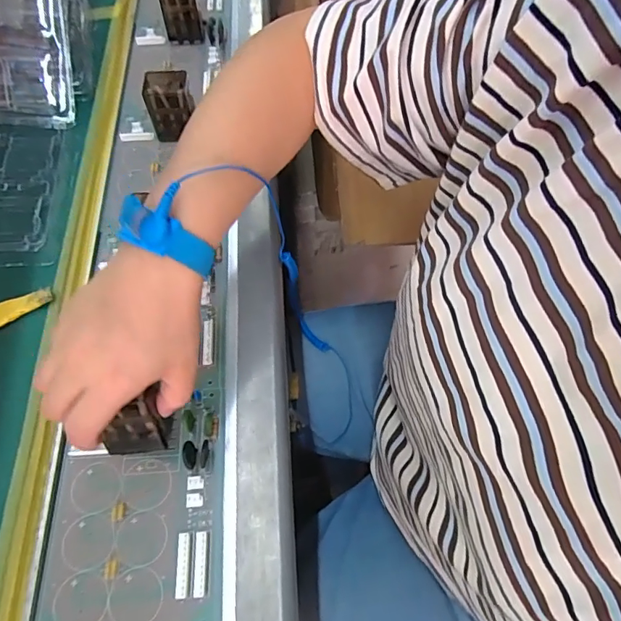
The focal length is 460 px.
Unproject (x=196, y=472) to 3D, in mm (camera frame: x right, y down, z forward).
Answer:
(-85, 120, 345)

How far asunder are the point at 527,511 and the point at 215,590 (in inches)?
8.45

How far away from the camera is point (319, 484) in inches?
27.56

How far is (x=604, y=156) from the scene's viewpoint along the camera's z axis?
7.97 inches

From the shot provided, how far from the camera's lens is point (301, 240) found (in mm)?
858

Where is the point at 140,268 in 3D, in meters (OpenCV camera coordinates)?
(-0.098, -0.024, 0.267)

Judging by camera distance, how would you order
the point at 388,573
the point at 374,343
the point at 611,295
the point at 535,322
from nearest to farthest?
1. the point at 611,295
2. the point at 535,322
3. the point at 388,573
4. the point at 374,343

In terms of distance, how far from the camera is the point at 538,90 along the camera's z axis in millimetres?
226

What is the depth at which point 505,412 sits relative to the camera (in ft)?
0.773

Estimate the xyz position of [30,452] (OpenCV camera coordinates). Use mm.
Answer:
(-207, 105, 342)

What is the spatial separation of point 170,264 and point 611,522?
0.245 m

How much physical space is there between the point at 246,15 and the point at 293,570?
61.9cm

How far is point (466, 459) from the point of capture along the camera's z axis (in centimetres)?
25.8

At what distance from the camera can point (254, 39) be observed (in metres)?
0.339

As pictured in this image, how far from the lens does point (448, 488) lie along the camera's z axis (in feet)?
0.960

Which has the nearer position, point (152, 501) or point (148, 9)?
point (152, 501)

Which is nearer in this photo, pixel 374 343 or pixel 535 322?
pixel 535 322

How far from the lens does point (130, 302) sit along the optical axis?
263mm

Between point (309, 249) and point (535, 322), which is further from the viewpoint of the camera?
point (309, 249)

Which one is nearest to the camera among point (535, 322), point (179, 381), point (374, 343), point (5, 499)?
point (535, 322)

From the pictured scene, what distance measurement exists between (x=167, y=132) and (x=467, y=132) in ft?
1.124

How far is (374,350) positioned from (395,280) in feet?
1.641

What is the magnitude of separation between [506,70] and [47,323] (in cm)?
37.6
